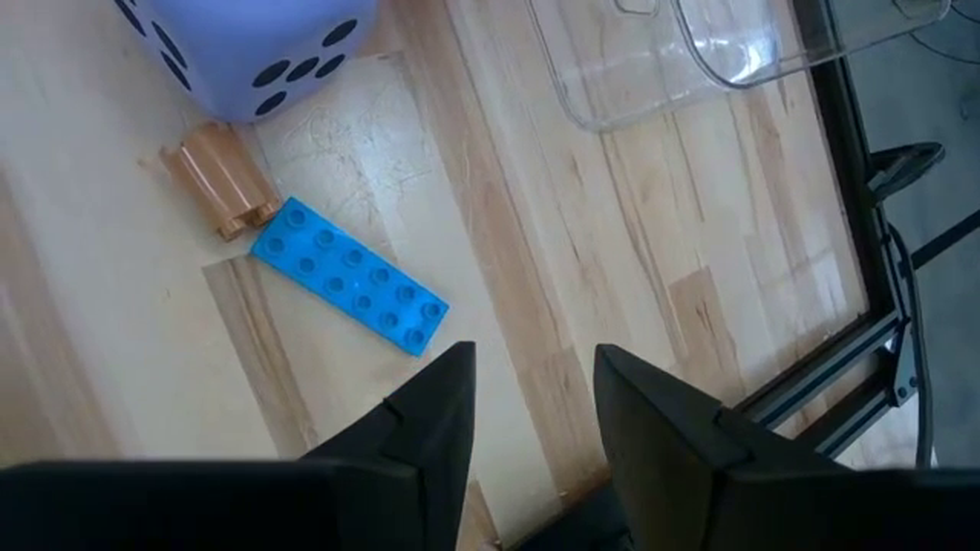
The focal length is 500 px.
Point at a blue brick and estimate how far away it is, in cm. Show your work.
Location: (303, 245)
Edge pixels: (270, 223), (434, 333)
Size in the image = sqrt((434 - 270)^2 + (333 - 223)^2) = 197 px
Actual size: about 9.6 cm
Distance = focal length * actual size / size in the image = 500 * 9.6 / 197 = 24.4 cm
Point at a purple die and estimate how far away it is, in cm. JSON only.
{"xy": [250, 52], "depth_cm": 17.2}
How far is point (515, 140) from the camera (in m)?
0.300
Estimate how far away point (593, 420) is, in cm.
31.7
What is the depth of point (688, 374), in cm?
35.4
